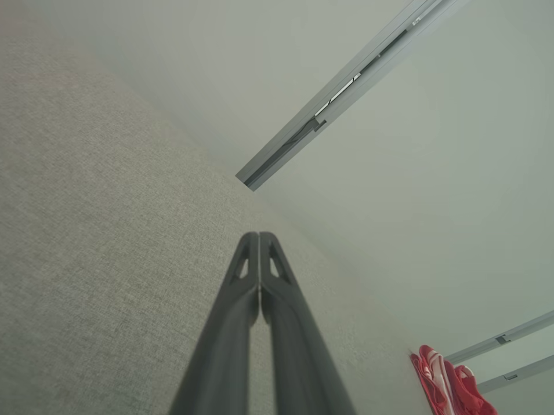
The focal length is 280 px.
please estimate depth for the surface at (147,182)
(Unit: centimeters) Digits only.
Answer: 25.5
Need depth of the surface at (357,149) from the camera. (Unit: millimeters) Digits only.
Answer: 706
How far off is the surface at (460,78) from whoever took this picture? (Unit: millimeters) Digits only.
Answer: 631
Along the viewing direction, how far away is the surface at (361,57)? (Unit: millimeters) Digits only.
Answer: 609
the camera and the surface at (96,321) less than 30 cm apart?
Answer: Yes
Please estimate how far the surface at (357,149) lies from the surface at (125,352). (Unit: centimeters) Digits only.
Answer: 65.9
